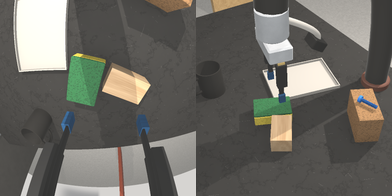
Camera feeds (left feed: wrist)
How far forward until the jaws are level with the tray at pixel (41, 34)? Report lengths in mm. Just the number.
139
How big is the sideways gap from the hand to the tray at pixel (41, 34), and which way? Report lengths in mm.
left by 153
